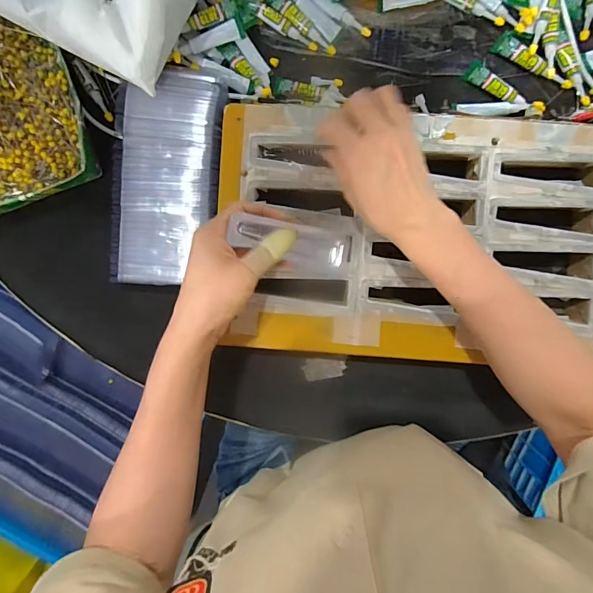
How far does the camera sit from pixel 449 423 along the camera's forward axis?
43.1 cm

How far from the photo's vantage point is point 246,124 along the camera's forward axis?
1.140 feet

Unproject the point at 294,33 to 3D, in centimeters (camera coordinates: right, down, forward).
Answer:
(-0.2, -25.6, 36.1)

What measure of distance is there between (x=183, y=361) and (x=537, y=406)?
0.27 meters

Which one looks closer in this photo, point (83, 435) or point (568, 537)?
point (568, 537)

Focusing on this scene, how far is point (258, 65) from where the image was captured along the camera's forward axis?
1.205ft

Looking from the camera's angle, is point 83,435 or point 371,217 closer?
point 371,217

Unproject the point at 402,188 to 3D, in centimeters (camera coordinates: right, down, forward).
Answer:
(8.0, -8.3, 29.4)

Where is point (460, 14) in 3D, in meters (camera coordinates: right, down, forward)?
(0.160, -0.276, 0.364)

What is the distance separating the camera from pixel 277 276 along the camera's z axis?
1.216ft

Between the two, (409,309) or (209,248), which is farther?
(409,309)

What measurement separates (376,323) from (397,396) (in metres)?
0.10

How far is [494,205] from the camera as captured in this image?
1.181ft

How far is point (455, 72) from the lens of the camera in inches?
14.71

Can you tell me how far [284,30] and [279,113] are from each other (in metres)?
0.09

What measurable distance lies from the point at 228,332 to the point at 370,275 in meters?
0.14

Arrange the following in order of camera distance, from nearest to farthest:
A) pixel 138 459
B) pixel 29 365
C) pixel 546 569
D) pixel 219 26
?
pixel 546 569 → pixel 138 459 → pixel 219 26 → pixel 29 365

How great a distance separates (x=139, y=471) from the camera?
30.5cm

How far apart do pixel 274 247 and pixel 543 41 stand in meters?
0.33

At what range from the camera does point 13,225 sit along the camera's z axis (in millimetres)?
403

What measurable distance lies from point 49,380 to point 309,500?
0.49 meters

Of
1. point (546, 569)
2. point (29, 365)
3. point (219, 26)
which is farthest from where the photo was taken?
point (29, 365)

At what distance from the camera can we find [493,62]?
36.9 cm
